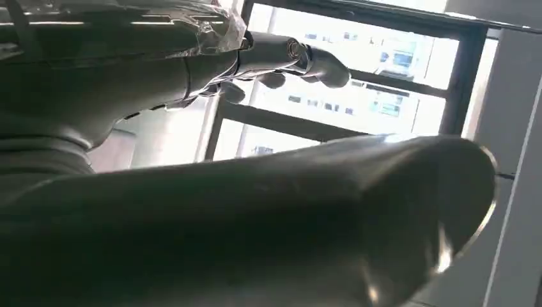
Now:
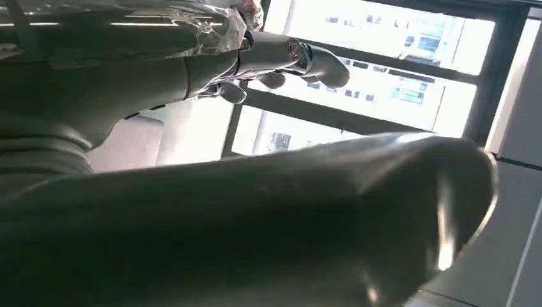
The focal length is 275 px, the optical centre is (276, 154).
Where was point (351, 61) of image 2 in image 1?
hidden
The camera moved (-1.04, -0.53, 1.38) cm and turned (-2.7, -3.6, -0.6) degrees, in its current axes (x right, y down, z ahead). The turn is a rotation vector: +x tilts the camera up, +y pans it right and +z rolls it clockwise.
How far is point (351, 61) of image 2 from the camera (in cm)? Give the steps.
Match in image 1: hidden, so can't triangulate
Estimated depth ≈ 211.8 cm
